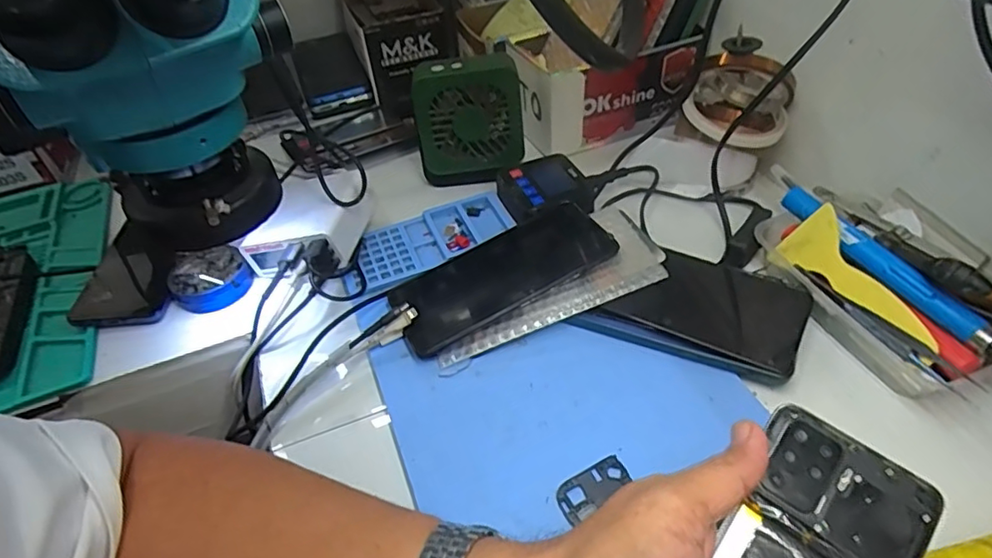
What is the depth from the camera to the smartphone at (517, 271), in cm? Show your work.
Edges: (403, 337), (601, 226)
True size across the view ≈ 17.0 cm
Apparent size = √((601 − 403)² + (337 − 226)²) = 227 px
Focal length ≈ 580 px
Depth = focal length × true size ÷ apparent size = 580 × 17.0 ÷ 227 = 43.4 cm
